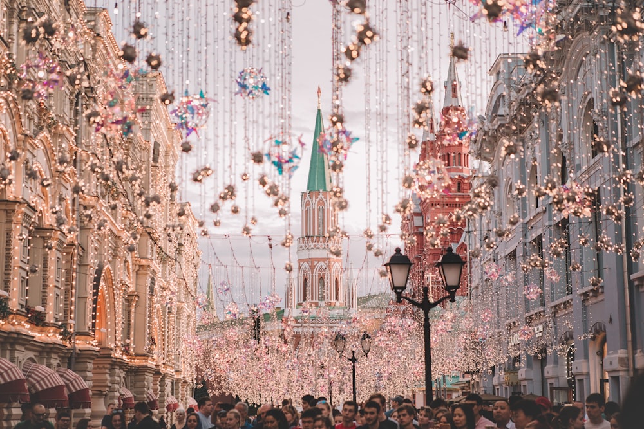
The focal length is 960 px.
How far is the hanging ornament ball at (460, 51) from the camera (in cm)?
982.8
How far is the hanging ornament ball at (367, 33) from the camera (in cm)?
983.6
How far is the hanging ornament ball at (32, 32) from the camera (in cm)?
1170.3
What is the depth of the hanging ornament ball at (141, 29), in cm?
1031.2
